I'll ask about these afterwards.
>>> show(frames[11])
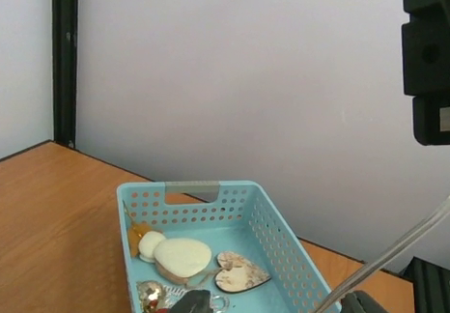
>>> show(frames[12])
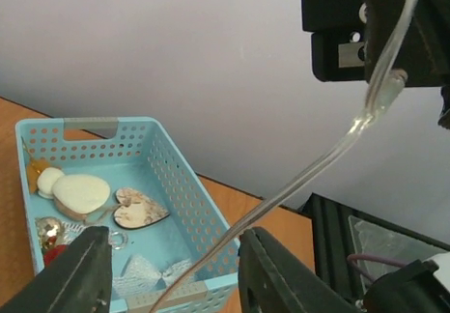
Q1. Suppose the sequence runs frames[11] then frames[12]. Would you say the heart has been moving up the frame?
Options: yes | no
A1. yes

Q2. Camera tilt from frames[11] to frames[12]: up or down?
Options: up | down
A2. down

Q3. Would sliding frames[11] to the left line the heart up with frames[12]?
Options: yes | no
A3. yes

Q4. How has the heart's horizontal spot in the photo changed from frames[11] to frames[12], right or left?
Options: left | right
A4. left

